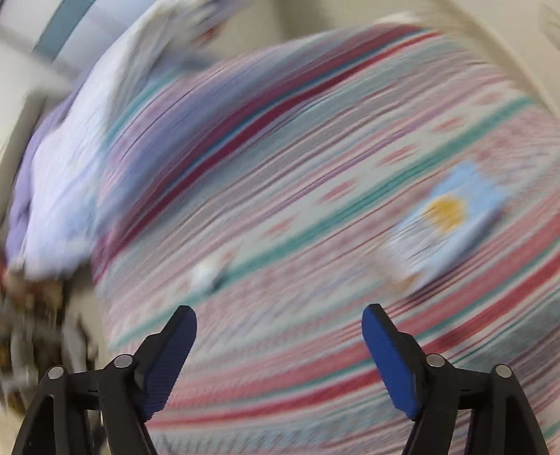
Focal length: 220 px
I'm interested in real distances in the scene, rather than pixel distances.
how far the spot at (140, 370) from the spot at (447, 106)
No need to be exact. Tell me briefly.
360 millimeters
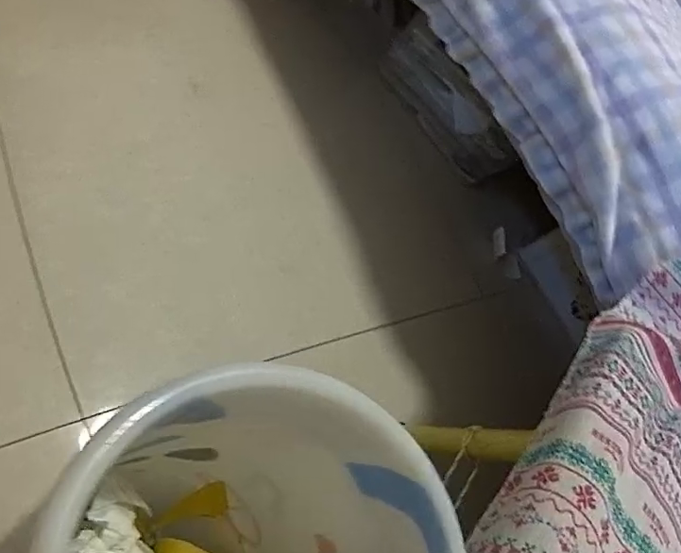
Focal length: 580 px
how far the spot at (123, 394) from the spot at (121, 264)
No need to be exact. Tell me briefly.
131 millimeters
